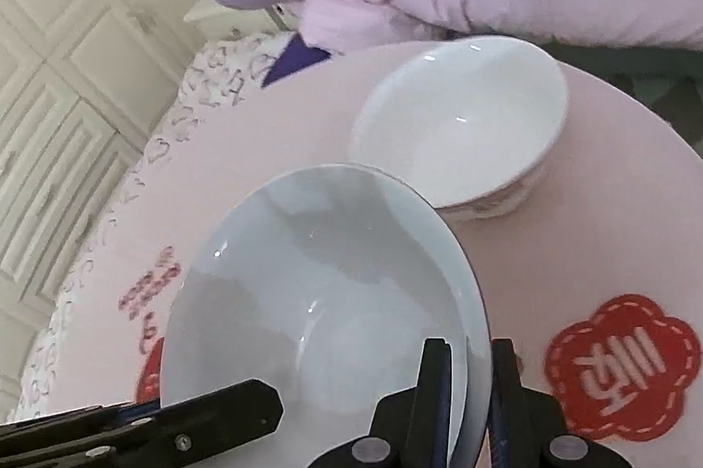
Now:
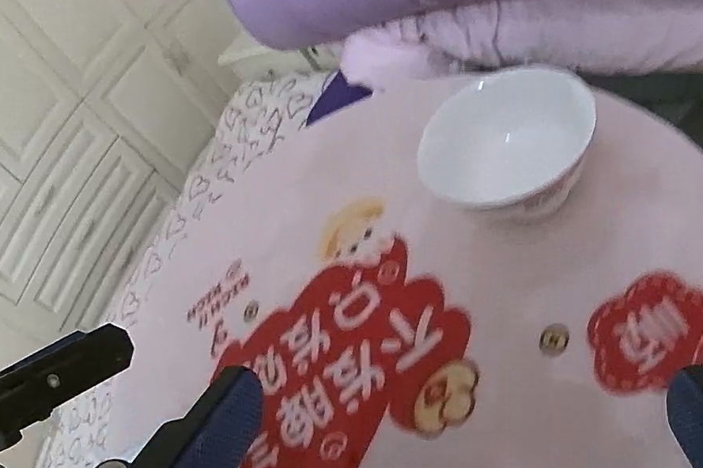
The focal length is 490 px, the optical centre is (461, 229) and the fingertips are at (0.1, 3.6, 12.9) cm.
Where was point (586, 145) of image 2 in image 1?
[556, 133]
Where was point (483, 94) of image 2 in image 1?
[440, 64]
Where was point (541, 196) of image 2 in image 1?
[499, 194]
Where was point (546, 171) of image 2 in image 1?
[507, 162]
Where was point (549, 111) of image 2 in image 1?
[515, 88]
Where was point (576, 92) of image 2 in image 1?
[545, 67]
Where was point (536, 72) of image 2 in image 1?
[502, 41]
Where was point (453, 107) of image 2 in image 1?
[407, 77]
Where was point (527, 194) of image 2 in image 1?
[483, 193]
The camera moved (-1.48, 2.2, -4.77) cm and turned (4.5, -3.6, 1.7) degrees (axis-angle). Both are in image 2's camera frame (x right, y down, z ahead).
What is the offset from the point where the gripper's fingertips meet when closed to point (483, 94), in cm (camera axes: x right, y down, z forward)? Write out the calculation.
Same point in image 1: (440, 64)
Lens distortion: too large to triangulate
Estimated depth ≈ 32.9 cm
Right of the camera ≈ 1.5 cm
Down from the camera ≈ -9.3 cm
From the fingertips = (right, down, depth) − fingertips = (1.5, -9.3, 32.9) − (0.1, 3.6, 12.9) = (1.4, -12.9, 20.0) cm
Between the fingers? no
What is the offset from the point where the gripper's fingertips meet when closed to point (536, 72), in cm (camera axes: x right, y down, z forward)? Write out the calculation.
Same point in image 1: (502, 41)
Lens distortion: small
Corrected for the turn = (502, 41) rotated by (-4.5, 3.6, -1.7) degrees = (527, 81)
Shift in x = 527 − 536 = -9 px, too small to triangulate
Estimated depth ≈ 31.3 cm
Right of the camera ≈ 5.0 cm
Down from the camera ≈ -10.5 cm
From the fingertips = (right, down, depth) − fingertips = (5.0, -10.5, 31.3) − (0.1, 3.6, 12.9) = (4.9, -14.1, 18.4) cm
Between the fingers? no
